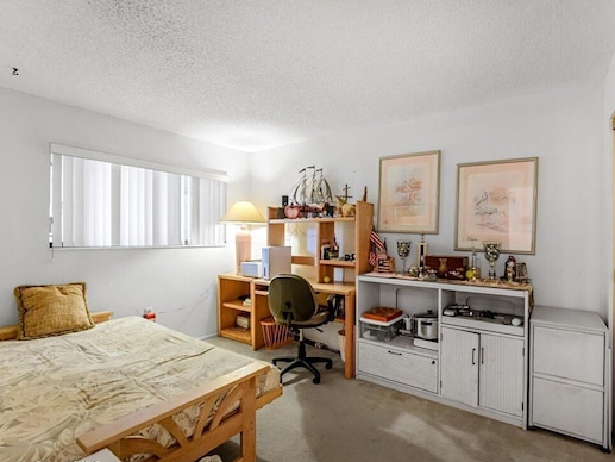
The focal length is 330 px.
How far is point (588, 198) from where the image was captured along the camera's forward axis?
2381 millimetres

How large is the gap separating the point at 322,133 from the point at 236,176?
1391 mm

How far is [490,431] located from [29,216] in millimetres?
3895

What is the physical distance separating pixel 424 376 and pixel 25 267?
3.39 meters

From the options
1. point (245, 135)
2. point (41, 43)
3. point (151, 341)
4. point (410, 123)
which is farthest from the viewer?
point (245, 135)

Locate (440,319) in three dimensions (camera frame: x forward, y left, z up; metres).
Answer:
(2.56, -1.06, -0.70)

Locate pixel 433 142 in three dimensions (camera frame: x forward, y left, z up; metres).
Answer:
(3.13, -1.21, 0.85)

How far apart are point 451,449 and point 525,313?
1.01m

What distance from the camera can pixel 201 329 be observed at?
409 cm

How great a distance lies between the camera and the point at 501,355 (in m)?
2.27

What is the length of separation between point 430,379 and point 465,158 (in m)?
1.92

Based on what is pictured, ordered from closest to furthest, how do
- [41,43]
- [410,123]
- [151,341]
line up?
[41,43] → [151,341] → [410,123]

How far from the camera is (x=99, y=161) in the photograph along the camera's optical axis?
3244 mm

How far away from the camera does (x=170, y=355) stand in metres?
2.23

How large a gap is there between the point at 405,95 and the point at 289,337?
2.90 metres

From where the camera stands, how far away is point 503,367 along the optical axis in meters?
2.26

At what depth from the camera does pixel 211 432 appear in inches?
65.8

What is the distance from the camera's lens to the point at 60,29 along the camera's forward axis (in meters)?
1.93

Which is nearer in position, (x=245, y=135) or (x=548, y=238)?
(x=548, y=238)

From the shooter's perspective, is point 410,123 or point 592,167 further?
point 410,123

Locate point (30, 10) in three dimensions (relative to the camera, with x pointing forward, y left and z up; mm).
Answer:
(1774, 1420, 1133)

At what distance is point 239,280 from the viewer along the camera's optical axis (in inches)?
158
